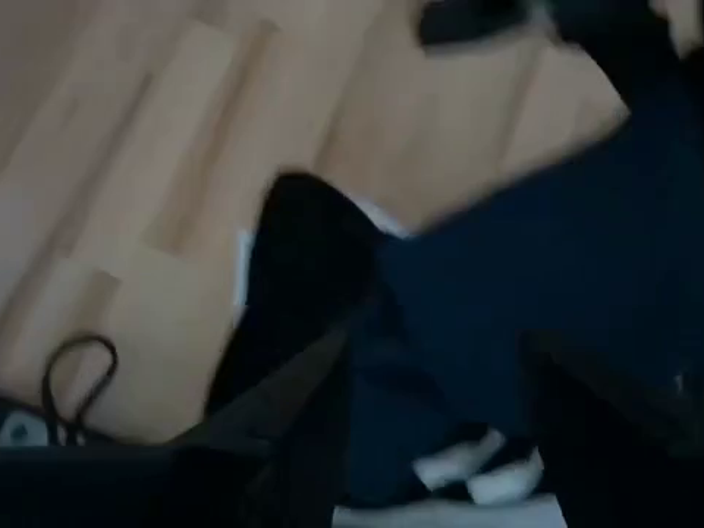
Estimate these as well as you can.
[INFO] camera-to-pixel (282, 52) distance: 38 centimeters.
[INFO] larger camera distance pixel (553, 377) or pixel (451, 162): Pixel (451, 162).
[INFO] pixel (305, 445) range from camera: 7 centimeters.
